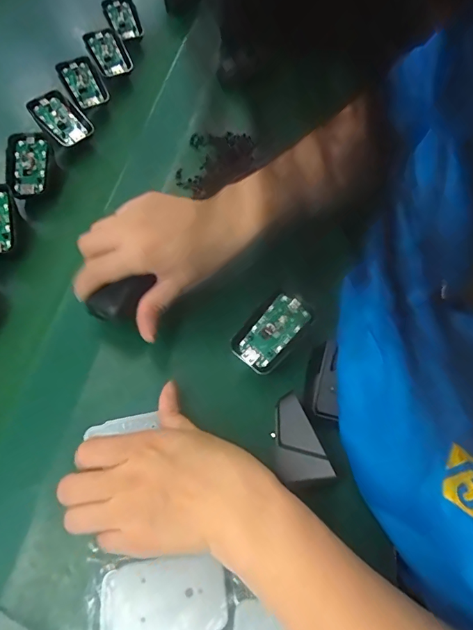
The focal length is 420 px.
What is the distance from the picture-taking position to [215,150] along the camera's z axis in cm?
48.4

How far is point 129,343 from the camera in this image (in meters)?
0.361

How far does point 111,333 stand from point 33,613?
0.201 meters

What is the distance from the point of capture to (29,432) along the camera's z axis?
32.0 centimetres

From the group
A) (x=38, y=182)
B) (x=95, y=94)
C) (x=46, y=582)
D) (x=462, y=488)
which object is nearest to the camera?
(x=462, y=488)

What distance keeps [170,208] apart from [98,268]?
72 mm

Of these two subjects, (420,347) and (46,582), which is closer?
(420,347)

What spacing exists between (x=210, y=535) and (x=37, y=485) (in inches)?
5.56

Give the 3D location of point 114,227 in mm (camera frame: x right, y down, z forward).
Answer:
(-95, -68, 325)

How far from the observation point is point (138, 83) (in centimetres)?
55.2

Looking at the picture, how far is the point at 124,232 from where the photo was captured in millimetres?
319

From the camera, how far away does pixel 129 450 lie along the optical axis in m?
0.261

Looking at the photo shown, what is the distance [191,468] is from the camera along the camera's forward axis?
0.251 m

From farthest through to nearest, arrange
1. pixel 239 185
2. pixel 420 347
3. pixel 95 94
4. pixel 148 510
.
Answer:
pixel 95 94 > pixel 239 185 > pixel 148 510 > pixel 420 347

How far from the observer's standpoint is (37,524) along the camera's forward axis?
291 millimetres

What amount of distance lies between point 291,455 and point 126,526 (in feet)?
0.374

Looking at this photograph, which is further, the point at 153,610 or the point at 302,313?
the point at 302,313

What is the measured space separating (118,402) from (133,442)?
7.3 centimetres

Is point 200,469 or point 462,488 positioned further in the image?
point 200,469

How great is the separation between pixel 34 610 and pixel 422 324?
0.291 m

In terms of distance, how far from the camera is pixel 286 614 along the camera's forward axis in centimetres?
22.0

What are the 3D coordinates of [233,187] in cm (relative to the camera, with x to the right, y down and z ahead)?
(-0.3, -10.4, 34.3)

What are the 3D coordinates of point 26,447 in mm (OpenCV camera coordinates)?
(-157, 99, 314)
